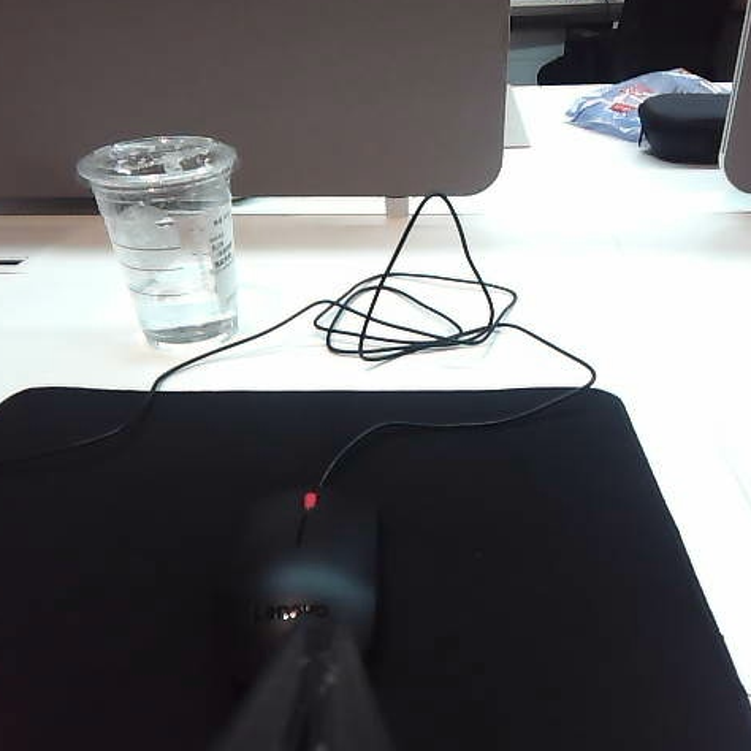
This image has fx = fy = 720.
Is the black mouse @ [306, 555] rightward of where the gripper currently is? No.
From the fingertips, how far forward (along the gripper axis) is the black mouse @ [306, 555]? The black mouse @ [306, 555]: 0.129 m.
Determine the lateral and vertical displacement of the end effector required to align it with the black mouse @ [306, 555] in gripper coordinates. It's 0.026 m to the left and 0.118 m down in the gripper's frame.
